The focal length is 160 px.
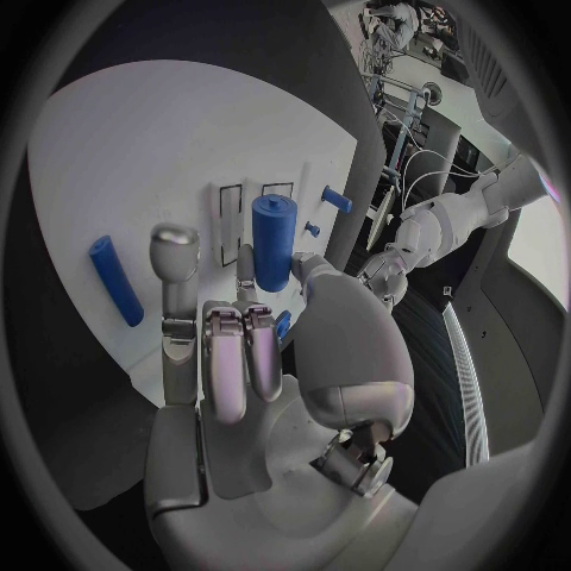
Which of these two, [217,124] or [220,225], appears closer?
[217,124]

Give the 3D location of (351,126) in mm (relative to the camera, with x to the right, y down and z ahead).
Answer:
(121, -219, 210)

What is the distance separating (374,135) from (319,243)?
295 mm

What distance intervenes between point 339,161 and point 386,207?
4.540ft

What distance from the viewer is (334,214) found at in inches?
12.04

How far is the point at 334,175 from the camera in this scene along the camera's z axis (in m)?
0.23

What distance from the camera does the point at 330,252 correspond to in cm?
41.4

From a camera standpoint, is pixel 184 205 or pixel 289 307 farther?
pixel 289 307

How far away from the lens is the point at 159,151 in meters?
0.06

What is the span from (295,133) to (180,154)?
0.11 meters

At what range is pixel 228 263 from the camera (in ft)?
0.46

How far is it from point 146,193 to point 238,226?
0.07 metres

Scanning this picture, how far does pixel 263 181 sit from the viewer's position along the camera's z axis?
13.2cm

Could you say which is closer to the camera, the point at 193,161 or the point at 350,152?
the point at 193,161

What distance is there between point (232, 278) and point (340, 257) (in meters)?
0.46

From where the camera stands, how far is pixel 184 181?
0.08 m

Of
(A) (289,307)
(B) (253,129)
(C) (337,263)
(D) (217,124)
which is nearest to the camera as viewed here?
(D) (217,124)

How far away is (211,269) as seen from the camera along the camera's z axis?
0.434 feet

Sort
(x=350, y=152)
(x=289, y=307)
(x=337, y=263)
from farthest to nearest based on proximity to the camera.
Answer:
(x=337, y=263), (x=289, y=307), (x=350, y=152)

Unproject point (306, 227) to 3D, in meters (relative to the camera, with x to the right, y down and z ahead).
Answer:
(0.036, -0.066, 0.224)

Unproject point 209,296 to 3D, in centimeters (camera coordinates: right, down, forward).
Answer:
(-6.7, 0.9, 14.3)

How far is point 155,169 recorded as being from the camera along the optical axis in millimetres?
65
